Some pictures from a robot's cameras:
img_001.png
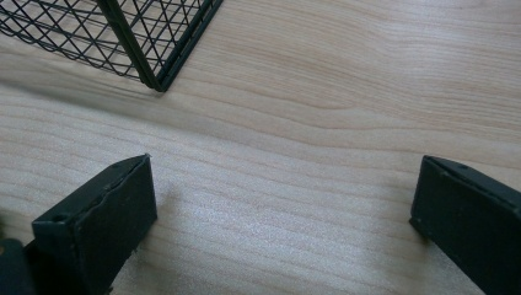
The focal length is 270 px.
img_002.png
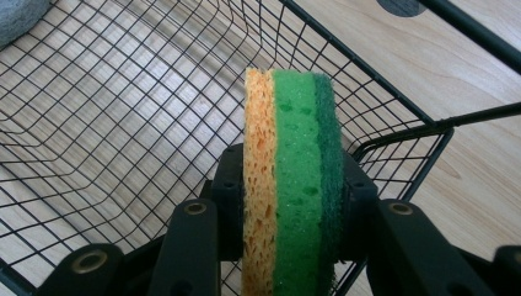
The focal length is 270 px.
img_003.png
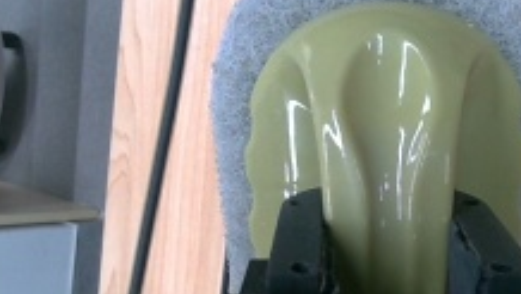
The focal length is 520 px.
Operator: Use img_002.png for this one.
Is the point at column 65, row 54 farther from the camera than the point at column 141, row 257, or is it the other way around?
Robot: The point at column 65, row 54.
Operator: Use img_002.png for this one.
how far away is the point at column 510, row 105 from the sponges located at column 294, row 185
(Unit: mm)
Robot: Roughly 70 mm.
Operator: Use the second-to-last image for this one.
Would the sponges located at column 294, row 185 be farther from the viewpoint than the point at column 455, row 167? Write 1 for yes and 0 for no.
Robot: 0
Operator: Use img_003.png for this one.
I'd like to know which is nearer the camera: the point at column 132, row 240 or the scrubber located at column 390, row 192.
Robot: The scrubber located at column 390, row 192.
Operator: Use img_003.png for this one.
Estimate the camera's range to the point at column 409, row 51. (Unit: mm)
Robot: Roughly 86 mm.
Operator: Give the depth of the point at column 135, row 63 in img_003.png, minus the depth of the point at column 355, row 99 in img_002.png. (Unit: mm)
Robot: 174 mm.
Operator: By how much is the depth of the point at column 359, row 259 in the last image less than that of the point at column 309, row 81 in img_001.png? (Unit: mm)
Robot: 37 mm.
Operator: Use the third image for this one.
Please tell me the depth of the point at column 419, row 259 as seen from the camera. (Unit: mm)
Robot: Roughly 85 mm.
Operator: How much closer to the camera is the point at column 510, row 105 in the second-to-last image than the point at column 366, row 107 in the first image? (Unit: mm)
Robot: 37 mm.
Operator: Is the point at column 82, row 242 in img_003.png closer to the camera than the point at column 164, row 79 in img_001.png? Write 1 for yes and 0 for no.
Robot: 0
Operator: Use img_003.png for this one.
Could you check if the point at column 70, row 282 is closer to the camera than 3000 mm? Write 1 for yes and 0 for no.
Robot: 1
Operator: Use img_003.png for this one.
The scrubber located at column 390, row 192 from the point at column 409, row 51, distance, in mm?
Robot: Roughly 24 mm.
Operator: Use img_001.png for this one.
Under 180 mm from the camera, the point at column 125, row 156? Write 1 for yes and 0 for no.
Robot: 1
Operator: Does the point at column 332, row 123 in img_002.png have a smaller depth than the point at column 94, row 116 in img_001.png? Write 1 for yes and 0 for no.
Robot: 1
